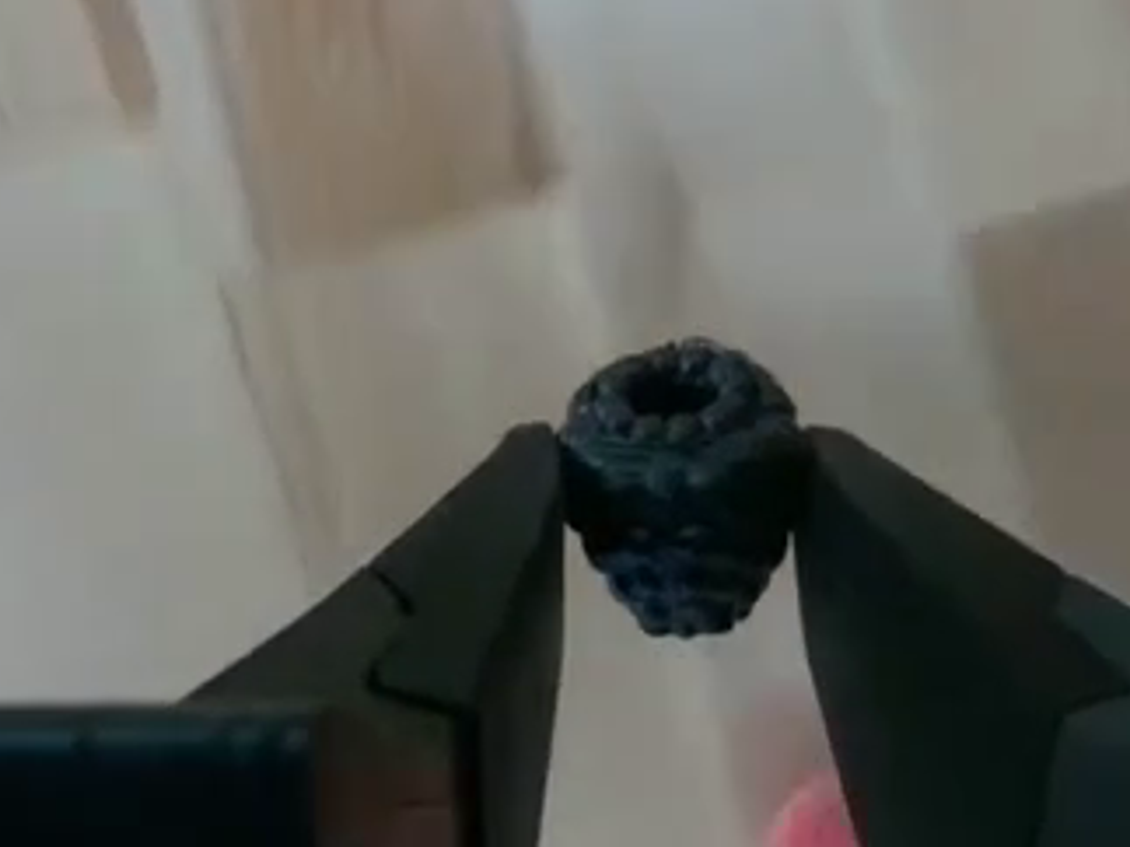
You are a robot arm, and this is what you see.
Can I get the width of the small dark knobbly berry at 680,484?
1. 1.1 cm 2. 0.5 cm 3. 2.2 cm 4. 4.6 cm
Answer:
3
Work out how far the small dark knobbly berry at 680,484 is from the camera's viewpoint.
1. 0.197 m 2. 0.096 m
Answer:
2
